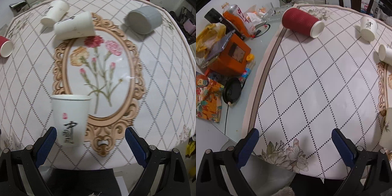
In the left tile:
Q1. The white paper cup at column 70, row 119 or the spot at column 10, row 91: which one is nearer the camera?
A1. The white paper cup at column 70, row 119

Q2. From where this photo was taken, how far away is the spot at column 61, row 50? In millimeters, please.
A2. 197mm

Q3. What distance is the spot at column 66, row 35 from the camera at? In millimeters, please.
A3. 168mm

